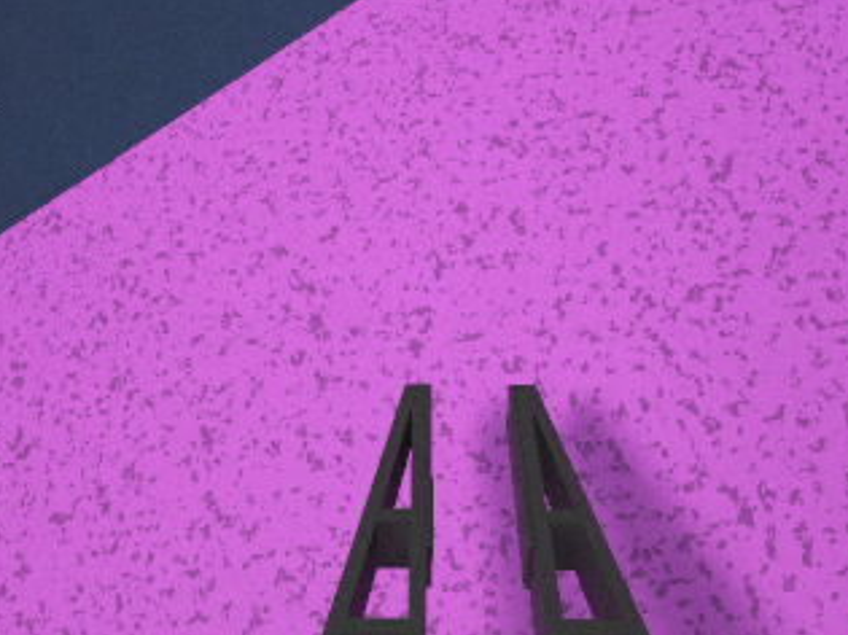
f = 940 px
**Question:** What is the forward (approach-axis) distance from the jaw tips to the spot at <65, 396>? A rough figure will do.
**Answer:** Approximately 5 centimeters.

**Question:** Right or left: which way to slide the gripper toward the spot at <65, 396>?
**Answer:** Left, judging by the image.

